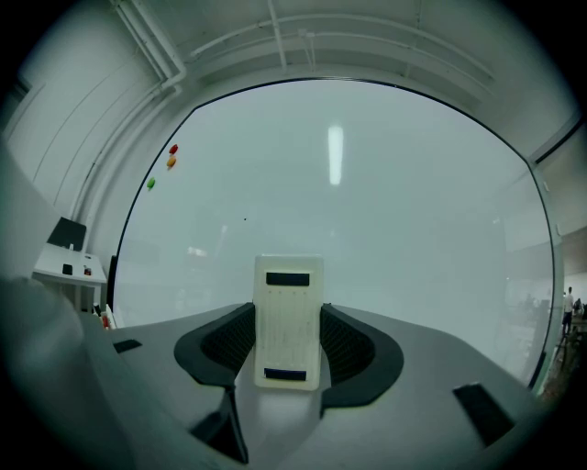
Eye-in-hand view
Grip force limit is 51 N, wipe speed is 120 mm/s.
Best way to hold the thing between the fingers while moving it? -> Grip both long sides firmly, keep it level.
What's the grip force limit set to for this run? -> The grip force limit is 51 N.
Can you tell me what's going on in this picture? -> A fisheye wrist view shows a gripper holding a pale rectangular block with two black strips in front of a large whiteboard in a white room.
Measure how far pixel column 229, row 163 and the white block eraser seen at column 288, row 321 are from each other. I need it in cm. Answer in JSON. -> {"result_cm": 22.0}
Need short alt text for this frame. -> Gripper with pale block facing a whiteboard
